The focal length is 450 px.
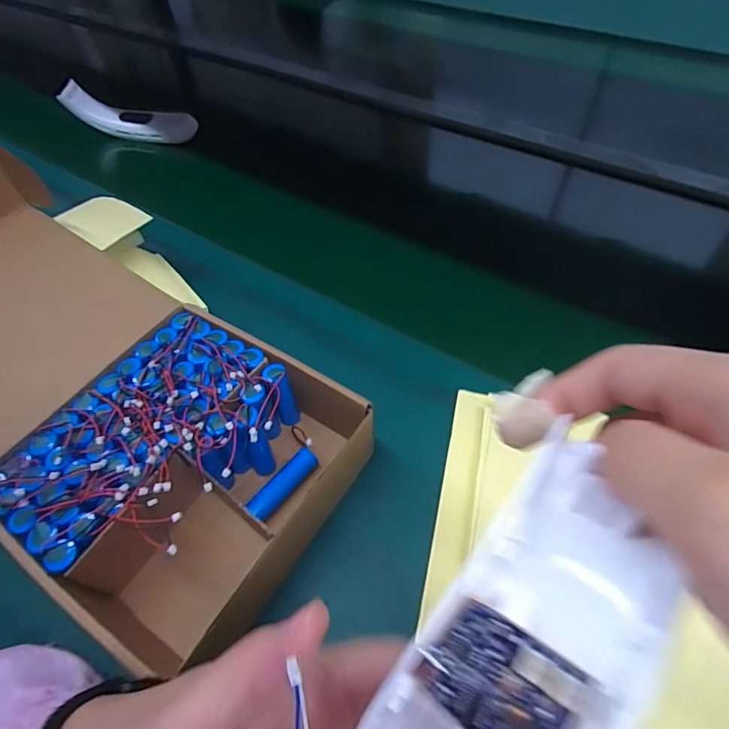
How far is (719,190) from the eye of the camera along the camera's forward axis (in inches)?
22.93

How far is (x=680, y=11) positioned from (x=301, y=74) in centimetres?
101.4

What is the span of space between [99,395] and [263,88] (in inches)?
34.93

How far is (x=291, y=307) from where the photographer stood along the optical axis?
0.479 metres

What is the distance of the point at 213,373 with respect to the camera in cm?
34.7

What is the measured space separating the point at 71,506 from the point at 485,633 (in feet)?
0.912

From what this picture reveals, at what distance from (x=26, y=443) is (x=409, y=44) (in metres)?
1.151

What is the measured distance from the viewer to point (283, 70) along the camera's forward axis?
0.827 m

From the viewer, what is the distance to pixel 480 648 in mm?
116

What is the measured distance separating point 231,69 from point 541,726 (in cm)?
110.8

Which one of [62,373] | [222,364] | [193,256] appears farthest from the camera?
[193,256]

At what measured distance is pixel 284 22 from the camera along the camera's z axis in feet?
3.576

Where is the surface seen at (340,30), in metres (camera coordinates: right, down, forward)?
(-0.057, -0.775, 1.053)

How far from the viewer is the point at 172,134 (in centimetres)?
69.4

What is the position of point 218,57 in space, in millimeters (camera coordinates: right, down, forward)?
(-288, -605, 894)

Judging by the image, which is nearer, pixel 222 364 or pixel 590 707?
pixel 590 707

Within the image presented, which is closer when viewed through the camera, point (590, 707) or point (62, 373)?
point (590, 707)

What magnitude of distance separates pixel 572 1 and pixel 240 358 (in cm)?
142.1

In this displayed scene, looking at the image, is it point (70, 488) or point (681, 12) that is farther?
point (681, 12)

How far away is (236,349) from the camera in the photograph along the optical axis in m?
0.358

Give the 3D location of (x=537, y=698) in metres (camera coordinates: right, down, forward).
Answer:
(0.042, 0.080, 0.109)

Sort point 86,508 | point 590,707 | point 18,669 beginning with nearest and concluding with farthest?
point 590,707, point 18,669, point 86,508

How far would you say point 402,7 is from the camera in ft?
3.579
